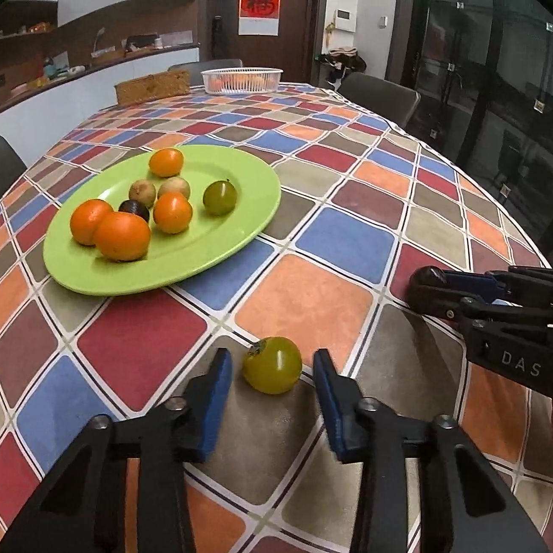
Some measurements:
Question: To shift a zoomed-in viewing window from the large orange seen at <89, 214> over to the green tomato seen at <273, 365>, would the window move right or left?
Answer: right

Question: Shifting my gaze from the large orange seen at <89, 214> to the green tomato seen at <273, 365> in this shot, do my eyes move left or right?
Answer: right

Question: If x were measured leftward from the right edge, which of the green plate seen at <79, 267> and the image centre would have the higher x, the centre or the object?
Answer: the object

